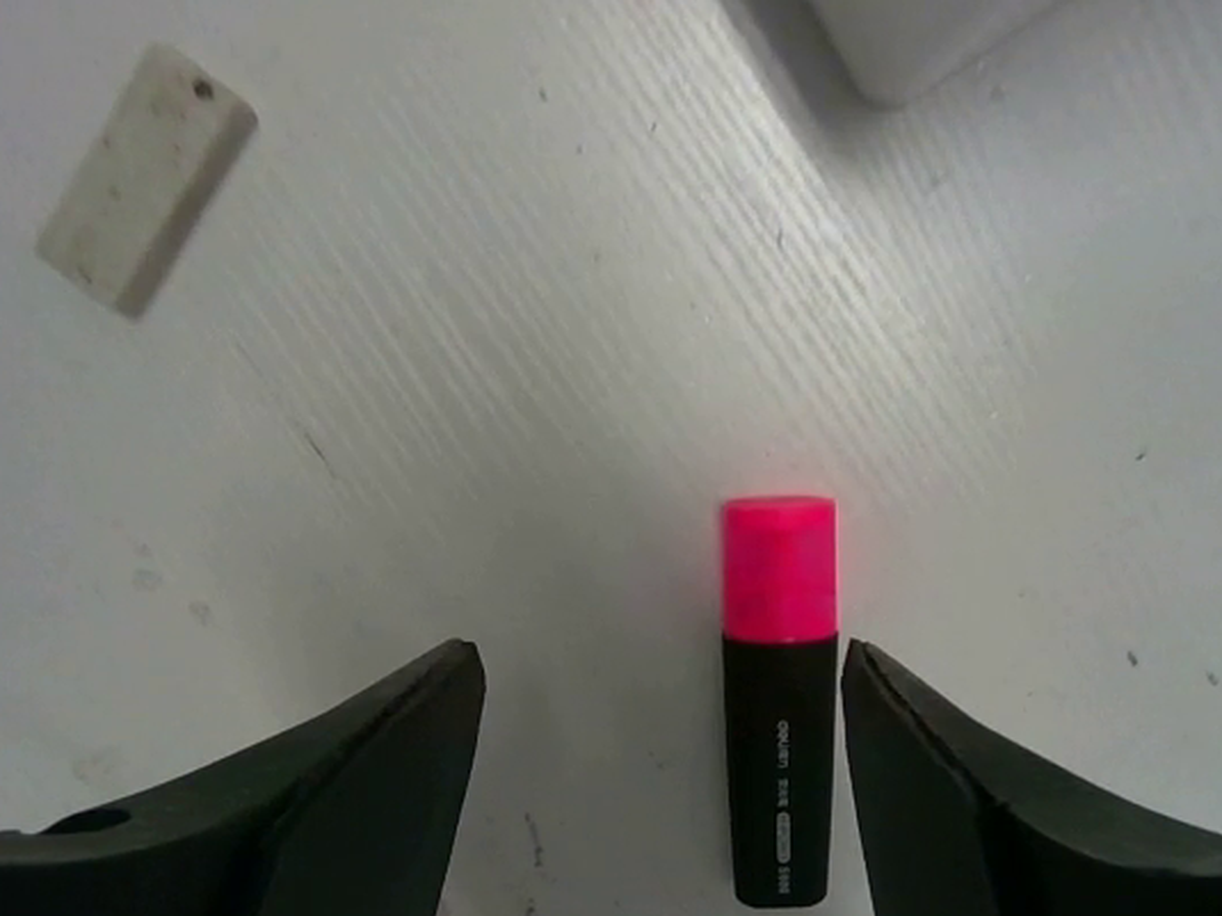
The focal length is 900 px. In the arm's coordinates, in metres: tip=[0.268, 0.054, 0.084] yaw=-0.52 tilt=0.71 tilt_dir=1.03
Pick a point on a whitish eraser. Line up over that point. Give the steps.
Whitish eraser: at (177, 131)
Going straight down, the gripper lands at: (665, 576)
Gap right in the image ≈ -0.105 m
Gap up in the image ≈ 0.099 m
Image right, in the arm's axes = (cos(yaw), sin(yaw)) = (cos(-0.52), sin(-0.52)) = (0.868, -0.497)
Image up, in the arm's axes = (-sin(yaw), cos(yaw)) = (0.497, 0.868)
Move = gap right × image right + gap up × image up = -0.105 × (0.868, -0.497) + 0.099 × (0.497, 0.868) = (-0.042, 0.138) m
New position = tip + move = (0.268, 0.054) + (-0.042, 0.138) = (0.226, 0.192) m
Distance to move = √((-0.042)² + 0.138²) = 0.144 m
Lined up to begin with (within 0.02 m)? 0.144 ≥ 0.02, so no
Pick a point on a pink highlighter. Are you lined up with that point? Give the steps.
Pink highlighter: at (780, 558)
Going straight down, the gripper lands at: (665, 576)
Gap right in the image ≈ 0.026 m
Gap up in the image ≈ 0.008 m
Image right, in the arm's axes = (cos(yaw), sin(yaw)) = (cos(-0.52), sin(-0.52)) = (0.868, -0.497)
Image up, in the arm's axes = (-sin(yaw), cos(yaw)) = (0.497, 0.868)
Move = gap right × image right + gap up × image up = 0.026 × (0.868, -0.497) + 0.008 × (0.497, 0.868) = (0.027, -0.006) m
New position = tip + move = (0.268, 0.054) + (0.027, -0.006) = (0.295, 0.048) m
Distance to move = √(0.027² + (-0.006)²) = 0.028 m
Lined up (within 0.02 m)? 0.028 ≥ 0.02, so no
